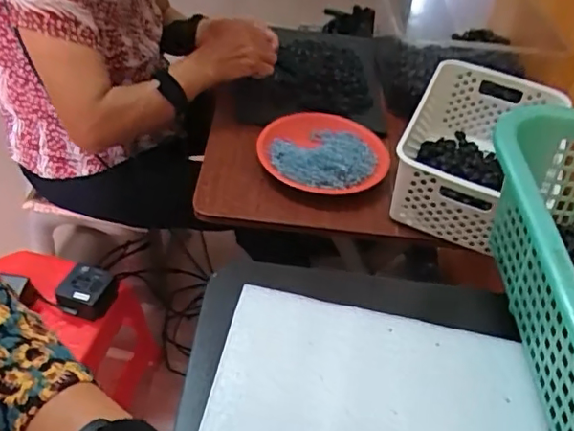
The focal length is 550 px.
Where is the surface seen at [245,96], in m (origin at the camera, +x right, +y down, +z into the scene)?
(-0.070, -0.198, 0.993)

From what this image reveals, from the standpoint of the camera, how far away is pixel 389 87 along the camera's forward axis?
1013mm

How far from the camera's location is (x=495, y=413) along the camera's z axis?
0.328 metres

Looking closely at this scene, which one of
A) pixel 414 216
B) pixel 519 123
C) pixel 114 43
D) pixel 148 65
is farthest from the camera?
pixel 148 65

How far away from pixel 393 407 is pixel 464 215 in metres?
0.457

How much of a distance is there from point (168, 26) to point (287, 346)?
89.9cm

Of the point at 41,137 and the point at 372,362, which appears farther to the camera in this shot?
the point at 41,137

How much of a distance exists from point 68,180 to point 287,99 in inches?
16.09

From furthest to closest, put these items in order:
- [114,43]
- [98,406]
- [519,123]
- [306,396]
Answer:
[114,43] → [519,123] → [306,396] → [98,406]

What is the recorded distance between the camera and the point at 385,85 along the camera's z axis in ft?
3.364

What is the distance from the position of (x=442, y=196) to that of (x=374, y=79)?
0.405 meters

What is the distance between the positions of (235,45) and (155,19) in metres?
0.235

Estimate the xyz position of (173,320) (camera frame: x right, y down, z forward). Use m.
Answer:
(-0.258, 0.243, 1.245)

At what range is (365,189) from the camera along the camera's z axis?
0.826m

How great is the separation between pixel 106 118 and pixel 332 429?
631mm

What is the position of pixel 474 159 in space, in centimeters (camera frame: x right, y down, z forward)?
(30.1, -8.5, 89.9)

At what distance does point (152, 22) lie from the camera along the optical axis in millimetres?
1056

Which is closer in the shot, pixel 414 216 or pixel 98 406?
pixel 98 406

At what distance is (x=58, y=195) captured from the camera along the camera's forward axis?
3.400ft

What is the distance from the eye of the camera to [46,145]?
3.210 feet

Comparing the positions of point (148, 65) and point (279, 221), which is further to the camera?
point (148, 65)

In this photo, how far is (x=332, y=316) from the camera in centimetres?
37.7

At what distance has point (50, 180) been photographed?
39.64 inches
